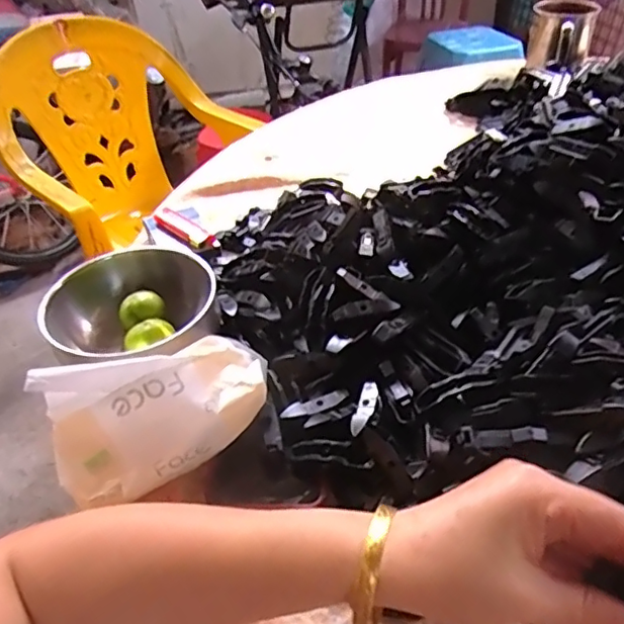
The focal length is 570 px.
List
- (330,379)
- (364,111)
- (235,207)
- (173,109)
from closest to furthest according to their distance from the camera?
1. (330,379)
2. (235,207)
3. (364,111)
4. (173,109)

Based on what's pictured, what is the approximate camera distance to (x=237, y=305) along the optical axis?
0.47 m

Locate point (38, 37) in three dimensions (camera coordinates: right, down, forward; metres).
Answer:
(-0.572, -0.573, 1.231)

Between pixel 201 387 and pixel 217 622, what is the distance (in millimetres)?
136

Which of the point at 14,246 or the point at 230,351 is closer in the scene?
the point at 230,351

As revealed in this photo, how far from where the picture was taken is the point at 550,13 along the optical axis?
877 mm

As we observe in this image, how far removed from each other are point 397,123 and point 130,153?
2.678 ft

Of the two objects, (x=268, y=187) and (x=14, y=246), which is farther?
(x=14, y=246)

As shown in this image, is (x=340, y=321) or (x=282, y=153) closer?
(x=340, y=321)

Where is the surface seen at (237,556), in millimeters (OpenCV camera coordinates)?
(-35, 114, 263)

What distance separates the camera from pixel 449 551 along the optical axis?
229 mm

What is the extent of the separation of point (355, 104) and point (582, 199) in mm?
502

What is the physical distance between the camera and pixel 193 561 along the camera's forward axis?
0.27 m

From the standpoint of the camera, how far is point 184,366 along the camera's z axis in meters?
0.36

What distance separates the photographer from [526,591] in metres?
0.22

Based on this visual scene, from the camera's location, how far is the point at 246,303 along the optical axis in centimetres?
47.0

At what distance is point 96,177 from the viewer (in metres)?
1.38

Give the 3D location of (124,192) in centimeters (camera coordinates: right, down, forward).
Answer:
(-46.6, -29.6, 144.7)

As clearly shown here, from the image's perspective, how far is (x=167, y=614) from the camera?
27.6 centimetres

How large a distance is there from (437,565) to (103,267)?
0.35 meters

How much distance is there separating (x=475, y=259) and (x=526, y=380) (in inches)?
5.18

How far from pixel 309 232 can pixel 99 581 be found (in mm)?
333

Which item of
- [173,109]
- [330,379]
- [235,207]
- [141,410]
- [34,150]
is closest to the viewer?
[141,410]
